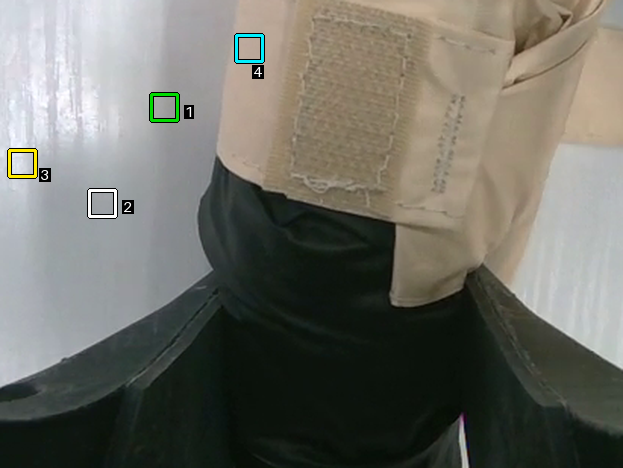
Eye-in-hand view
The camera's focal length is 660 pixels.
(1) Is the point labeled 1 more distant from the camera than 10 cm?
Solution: yep
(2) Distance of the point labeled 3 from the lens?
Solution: 14.1 cm or so.
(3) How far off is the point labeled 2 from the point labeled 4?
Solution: approx 6.2 cm
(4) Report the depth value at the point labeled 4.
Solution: Looks like 10.0 cm.
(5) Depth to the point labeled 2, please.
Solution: Roughly 14.5 cm.
